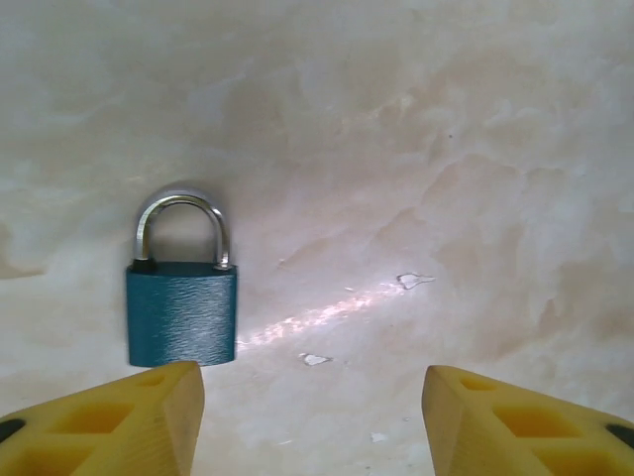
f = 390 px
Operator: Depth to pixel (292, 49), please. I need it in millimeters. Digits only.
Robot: 129
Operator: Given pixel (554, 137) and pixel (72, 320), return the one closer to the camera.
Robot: pixel (72, 320)
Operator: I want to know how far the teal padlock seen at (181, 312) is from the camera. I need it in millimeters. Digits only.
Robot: 132
